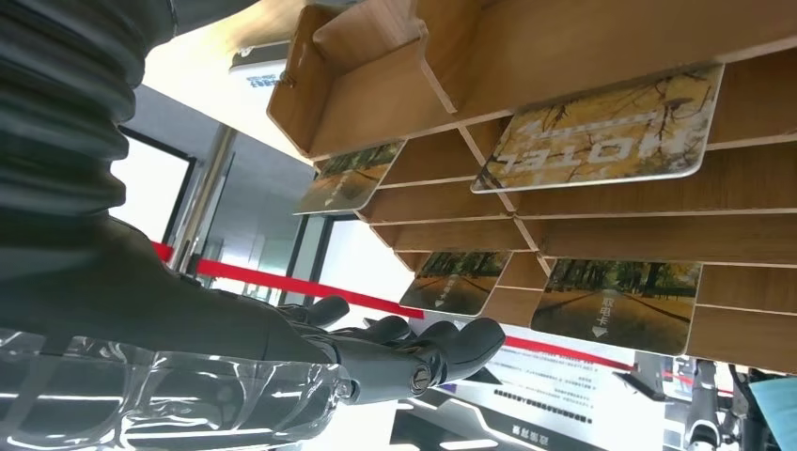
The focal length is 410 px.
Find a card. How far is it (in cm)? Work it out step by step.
Location: (613, 303)
Opposite edges: (546, 284), (693, 311)
Apparent size = sqrt((693 - 546)^2 + (311 - 284)^2) = 149 px
Actual size ≈ 5.4 cm
Distance from the camera = focal length * actual size / apparent size = 410 * 5.4 / 149 = 14.9 cm
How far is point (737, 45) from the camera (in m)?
0.091
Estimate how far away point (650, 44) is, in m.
0.105
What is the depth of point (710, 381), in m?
1.689
